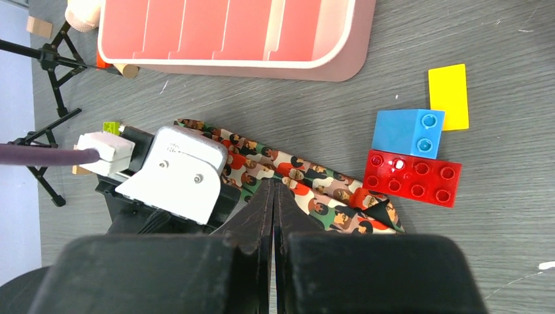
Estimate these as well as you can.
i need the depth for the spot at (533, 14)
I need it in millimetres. 203 millimetres
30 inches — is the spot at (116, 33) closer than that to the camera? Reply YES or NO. YES
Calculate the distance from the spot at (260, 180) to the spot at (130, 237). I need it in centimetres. 26.9 centimetres
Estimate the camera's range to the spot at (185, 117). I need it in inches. 14.9 inches
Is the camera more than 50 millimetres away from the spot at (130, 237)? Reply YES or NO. NO
